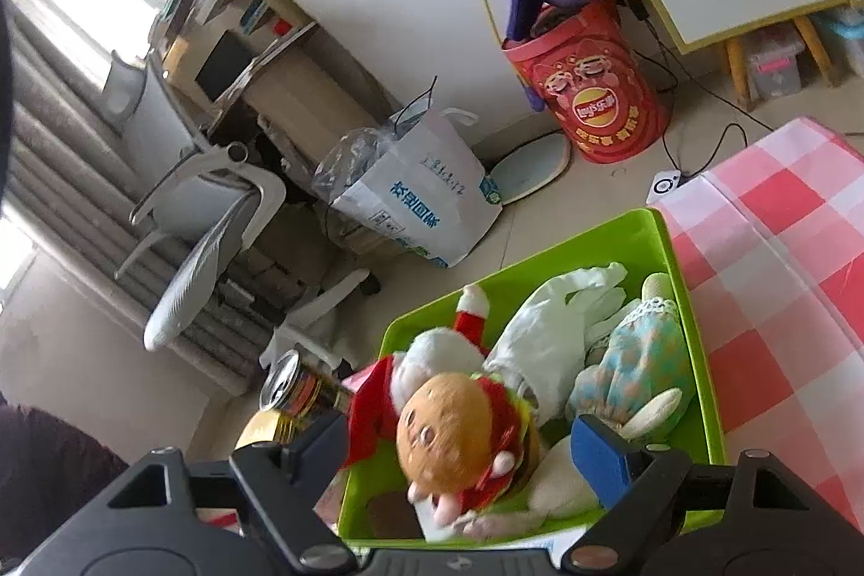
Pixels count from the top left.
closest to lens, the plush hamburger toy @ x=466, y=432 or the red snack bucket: the plush hamburger toy
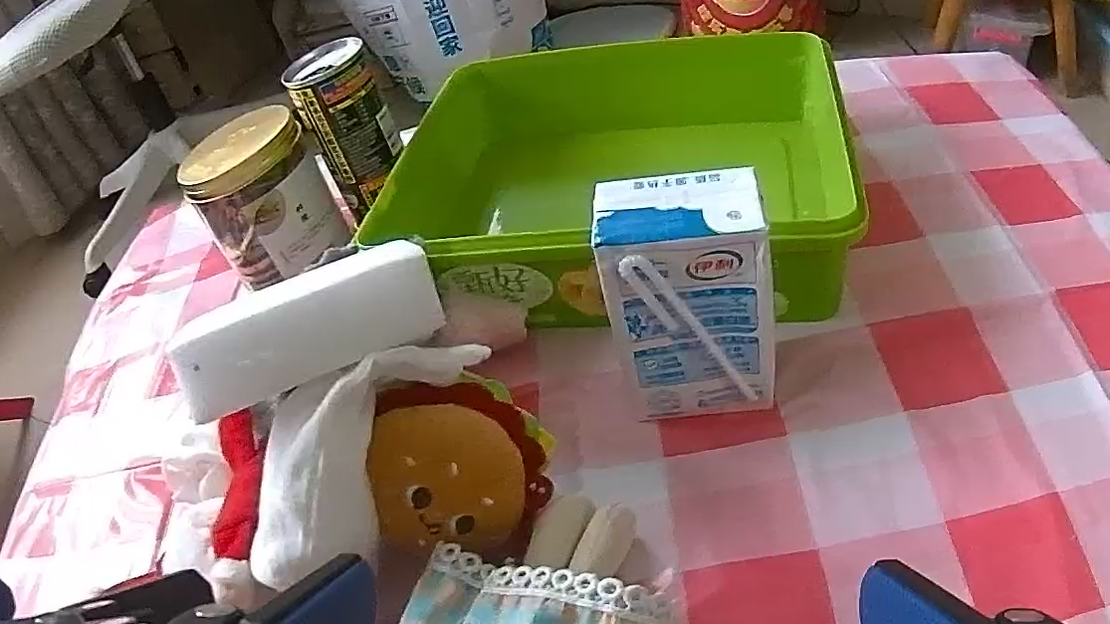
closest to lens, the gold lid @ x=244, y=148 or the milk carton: the milk carton
